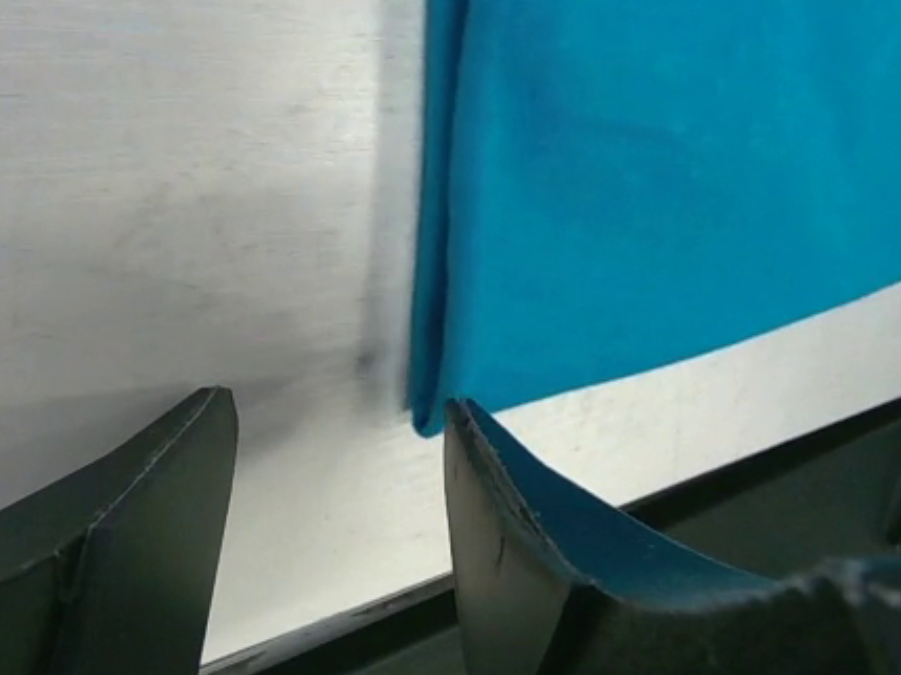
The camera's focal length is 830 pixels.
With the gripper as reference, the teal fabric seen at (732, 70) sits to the right.
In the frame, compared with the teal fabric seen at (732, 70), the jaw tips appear lower.
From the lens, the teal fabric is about 18.6 centimetres away.
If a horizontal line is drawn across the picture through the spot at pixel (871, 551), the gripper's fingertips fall above it.
